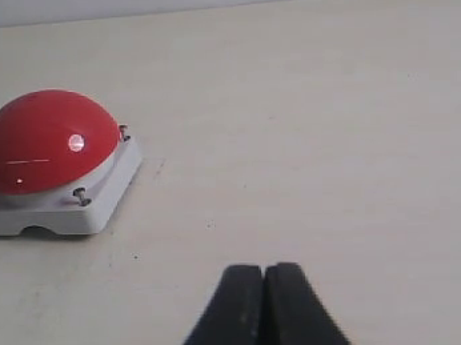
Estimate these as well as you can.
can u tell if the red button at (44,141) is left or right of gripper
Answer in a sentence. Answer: In this image, the red button at (44,141) sits on the gripper's left.
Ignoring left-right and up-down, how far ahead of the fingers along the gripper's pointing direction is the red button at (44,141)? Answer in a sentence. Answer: To be level with the red button at (44,141), the gripper must still advance 10.9 inches.
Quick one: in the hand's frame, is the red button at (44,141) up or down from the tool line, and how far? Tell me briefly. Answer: Move 2.9 inches down.
